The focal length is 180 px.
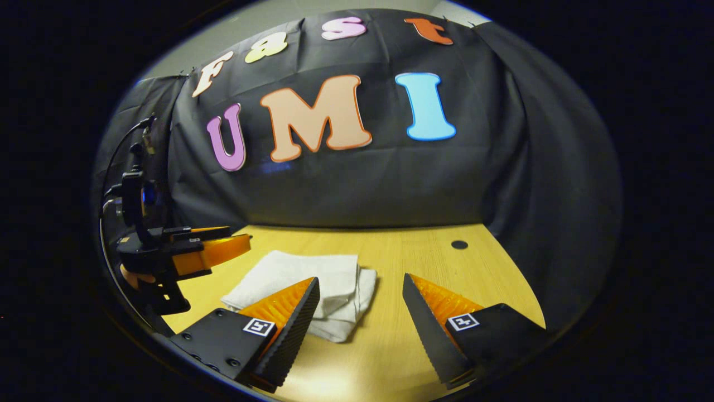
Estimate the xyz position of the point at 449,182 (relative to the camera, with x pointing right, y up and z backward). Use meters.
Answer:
(0.313, 0.088, -0.549)

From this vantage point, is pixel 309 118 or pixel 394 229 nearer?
pixel 309 118

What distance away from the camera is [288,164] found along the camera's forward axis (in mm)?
603

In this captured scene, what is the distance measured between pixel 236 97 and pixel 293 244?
0.73 meters

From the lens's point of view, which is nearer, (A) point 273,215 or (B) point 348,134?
(B) point 348,134

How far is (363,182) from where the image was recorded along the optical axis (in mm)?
601

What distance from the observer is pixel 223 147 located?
56.3cm

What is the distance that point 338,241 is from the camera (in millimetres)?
612

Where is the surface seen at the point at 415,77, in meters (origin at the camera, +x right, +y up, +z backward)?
(0.198, 0.495, -0.434)

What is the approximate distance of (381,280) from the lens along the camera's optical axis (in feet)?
1.29

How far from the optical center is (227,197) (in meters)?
0.69

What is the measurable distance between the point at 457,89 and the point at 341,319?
827mm

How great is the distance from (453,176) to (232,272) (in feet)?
2.71

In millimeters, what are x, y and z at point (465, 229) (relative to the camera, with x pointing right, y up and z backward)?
(387, -98, -553)

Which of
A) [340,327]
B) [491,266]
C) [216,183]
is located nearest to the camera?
[340,327]

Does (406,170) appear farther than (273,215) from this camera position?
No

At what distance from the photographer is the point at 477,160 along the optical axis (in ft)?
1.69

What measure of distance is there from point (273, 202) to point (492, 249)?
82.1 cm

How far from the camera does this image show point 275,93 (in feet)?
1.54

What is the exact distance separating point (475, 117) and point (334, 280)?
732 mm

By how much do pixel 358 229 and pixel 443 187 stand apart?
359mm

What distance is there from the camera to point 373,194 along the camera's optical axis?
0.61 m

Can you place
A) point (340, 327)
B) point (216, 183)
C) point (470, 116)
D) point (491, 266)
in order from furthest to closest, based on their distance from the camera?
point (216, 183)
point (470, 116)
point (491, 266)
point (340, 327)
